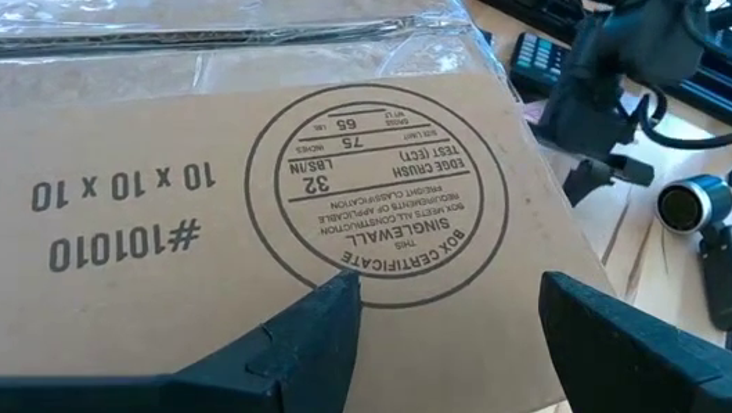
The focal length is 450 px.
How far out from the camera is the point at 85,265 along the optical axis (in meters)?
0.12

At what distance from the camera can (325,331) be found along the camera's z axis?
0.07 metres

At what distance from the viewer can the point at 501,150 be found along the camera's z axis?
0.520 ft

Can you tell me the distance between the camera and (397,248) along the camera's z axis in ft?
0.44

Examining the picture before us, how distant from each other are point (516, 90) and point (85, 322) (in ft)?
1.77

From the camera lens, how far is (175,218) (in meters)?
0.13

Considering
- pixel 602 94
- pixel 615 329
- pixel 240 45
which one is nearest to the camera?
pixel 615 329

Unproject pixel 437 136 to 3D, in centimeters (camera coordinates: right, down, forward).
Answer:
(2.6, -2.5, 15.8)

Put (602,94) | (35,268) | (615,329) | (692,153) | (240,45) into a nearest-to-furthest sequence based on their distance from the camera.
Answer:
(615,329) < (35,268) < (240,45) < (602,94) < (692,153)

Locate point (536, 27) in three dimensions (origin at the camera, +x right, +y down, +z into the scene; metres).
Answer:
(0.253, -0.265, 0.649)

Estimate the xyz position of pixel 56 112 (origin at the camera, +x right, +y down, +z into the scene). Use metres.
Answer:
(-0.098, -0.029, 0.148)

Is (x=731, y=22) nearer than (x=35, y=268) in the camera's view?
No

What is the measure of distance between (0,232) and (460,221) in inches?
5.08

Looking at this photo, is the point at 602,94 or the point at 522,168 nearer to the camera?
the point at 522,168

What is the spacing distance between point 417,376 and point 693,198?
47.3cm

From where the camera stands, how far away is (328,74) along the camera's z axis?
0.553ft

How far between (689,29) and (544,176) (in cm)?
28.7

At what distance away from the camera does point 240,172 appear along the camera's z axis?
0.14 metres

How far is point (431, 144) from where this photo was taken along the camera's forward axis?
0.16 meters

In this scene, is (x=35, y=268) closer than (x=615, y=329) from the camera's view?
No

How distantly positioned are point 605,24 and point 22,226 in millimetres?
438

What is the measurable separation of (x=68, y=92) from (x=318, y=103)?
81 millimetres

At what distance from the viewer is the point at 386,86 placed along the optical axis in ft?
0.55
